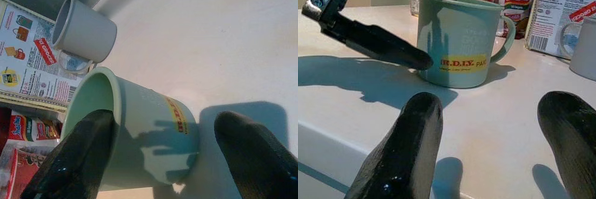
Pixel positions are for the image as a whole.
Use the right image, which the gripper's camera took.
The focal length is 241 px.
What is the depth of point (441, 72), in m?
0.230
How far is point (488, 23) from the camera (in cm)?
21.8
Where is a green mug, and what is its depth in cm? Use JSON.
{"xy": [458, 41], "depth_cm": 21.4}
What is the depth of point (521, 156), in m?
0.157
